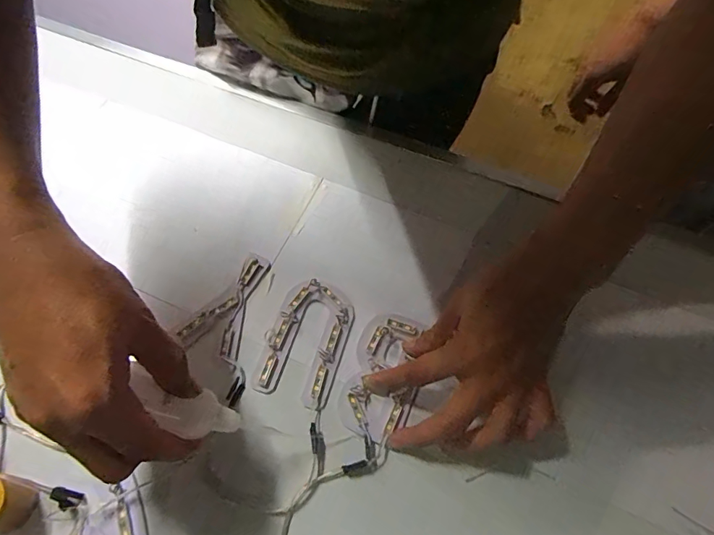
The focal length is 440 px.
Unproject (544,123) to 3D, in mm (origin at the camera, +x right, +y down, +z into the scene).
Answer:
(373, -290, 913)

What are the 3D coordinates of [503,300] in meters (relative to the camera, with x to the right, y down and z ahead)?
(0.103, 0.023, 0.320)

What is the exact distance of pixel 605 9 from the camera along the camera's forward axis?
74.5 cm

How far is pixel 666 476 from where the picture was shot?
362 mm

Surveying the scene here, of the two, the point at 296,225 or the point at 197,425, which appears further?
the point at 296,225

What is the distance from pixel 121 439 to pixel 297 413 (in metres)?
0.15

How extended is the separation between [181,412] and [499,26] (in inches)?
18.11

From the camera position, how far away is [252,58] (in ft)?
1.68

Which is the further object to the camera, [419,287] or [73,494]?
[419,287]

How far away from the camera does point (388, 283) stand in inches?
16.54

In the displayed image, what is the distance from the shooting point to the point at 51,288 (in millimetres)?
201

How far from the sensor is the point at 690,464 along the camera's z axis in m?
0.37

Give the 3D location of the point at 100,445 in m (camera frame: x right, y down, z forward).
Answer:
(-0.129, 0.090, 0.212)

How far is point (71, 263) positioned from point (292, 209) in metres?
0.26

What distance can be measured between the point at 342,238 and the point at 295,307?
0.09 meters

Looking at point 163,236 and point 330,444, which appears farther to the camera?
point 163,236

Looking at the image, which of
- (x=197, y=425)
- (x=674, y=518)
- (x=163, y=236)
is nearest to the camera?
(x=197, y=425)

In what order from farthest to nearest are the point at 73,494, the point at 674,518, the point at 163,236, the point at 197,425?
the point at 163,236, the point at 674,518, the point at 73,494, the point at 197,425

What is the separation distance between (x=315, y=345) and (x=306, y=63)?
298 mm

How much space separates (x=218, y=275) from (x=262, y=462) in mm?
173

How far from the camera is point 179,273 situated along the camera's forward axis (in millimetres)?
409

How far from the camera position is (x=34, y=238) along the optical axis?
0.20 meters

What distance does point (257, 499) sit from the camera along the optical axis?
318mm
